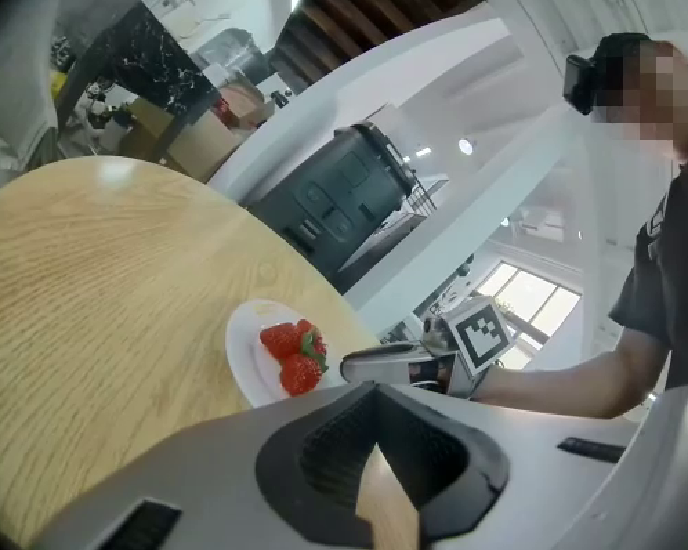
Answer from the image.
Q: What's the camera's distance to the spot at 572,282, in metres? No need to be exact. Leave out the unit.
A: 3.6
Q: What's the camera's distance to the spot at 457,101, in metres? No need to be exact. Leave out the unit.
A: 4.1
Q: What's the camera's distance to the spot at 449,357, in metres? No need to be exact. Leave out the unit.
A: 0.2
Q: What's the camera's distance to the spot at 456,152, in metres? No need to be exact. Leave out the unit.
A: 5.0
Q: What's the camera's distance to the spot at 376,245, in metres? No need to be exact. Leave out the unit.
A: 1.4
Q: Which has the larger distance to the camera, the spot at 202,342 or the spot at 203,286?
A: spot at 203,286
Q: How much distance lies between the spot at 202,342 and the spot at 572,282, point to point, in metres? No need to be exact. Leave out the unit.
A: 7.1
